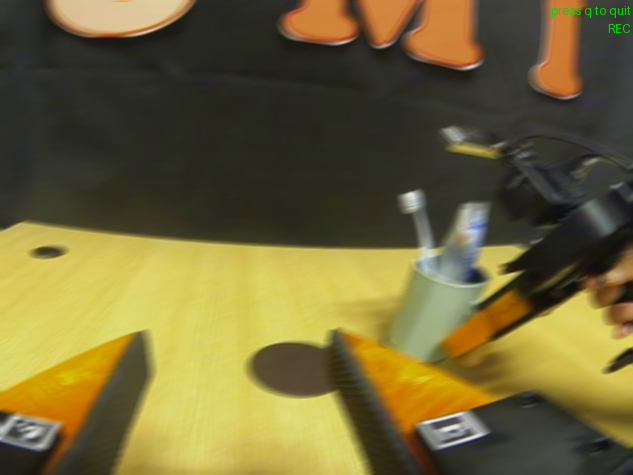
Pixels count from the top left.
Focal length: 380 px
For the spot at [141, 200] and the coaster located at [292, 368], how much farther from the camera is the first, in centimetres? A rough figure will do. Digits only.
23
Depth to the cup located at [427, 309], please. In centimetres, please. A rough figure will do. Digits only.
38
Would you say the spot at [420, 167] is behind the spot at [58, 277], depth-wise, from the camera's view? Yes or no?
Yes.
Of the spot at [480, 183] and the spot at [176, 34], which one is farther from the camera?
spot at [480, 183]
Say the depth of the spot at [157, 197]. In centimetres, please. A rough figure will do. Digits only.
61
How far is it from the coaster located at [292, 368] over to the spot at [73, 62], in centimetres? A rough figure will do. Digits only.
61
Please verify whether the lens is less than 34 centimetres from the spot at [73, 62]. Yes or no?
No.
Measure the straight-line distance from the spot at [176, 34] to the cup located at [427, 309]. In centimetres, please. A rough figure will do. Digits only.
56
